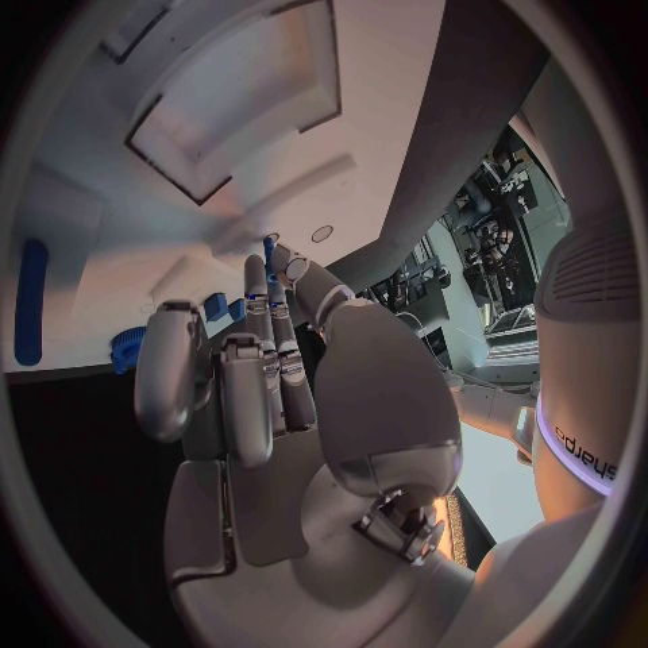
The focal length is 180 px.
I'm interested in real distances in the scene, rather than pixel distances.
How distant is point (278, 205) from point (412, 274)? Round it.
About 159 cm.

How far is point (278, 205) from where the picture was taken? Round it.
About 11 cm.

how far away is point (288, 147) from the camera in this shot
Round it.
About 8 cm.

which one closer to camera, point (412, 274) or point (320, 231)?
Point (320, 231).

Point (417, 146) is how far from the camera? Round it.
About 11 cm.

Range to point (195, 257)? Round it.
About 11 cm.

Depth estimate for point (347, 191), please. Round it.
About 13 cm.

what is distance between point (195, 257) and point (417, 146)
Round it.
About 19 cm.

